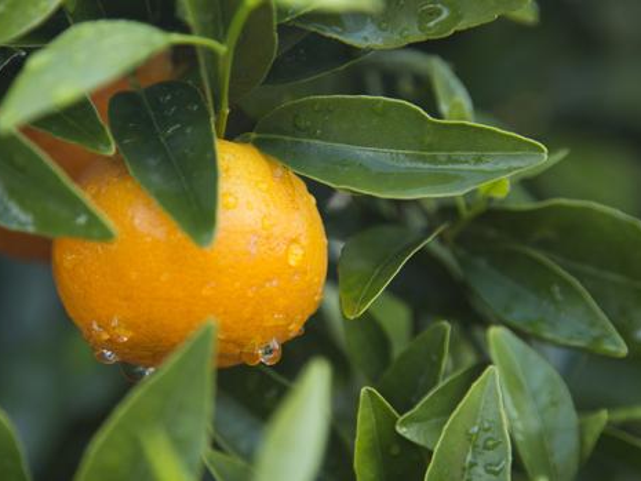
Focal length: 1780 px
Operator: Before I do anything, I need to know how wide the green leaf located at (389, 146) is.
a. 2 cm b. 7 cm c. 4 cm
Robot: a
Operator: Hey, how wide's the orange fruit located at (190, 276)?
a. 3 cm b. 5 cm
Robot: b
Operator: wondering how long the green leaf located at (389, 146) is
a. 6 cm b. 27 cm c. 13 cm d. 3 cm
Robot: a
